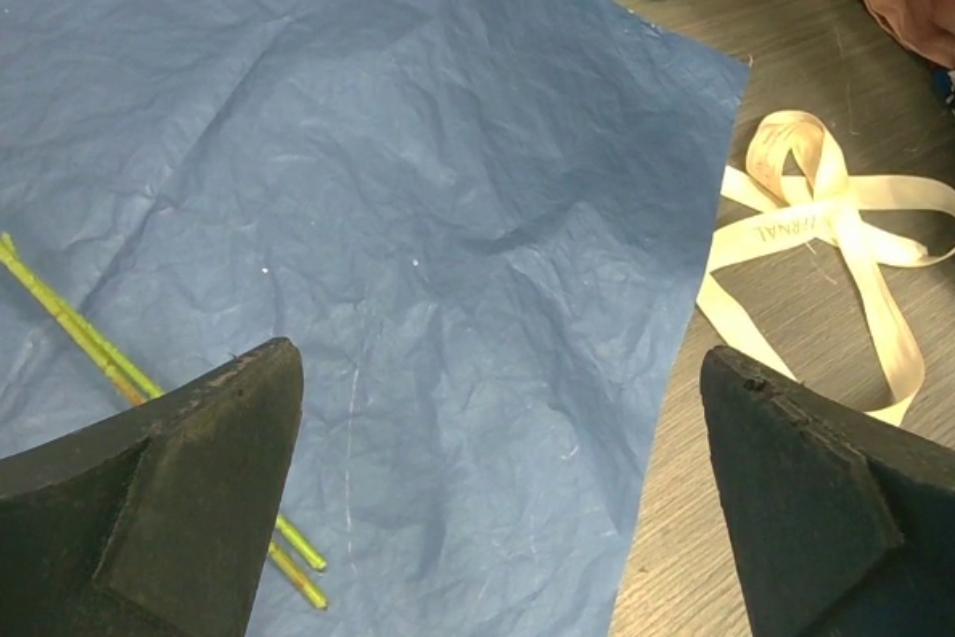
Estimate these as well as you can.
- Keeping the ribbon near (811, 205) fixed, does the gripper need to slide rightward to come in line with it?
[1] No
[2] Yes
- [2]
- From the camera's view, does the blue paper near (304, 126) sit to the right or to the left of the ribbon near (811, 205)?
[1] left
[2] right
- [1]
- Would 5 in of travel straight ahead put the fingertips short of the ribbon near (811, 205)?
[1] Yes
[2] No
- [1]
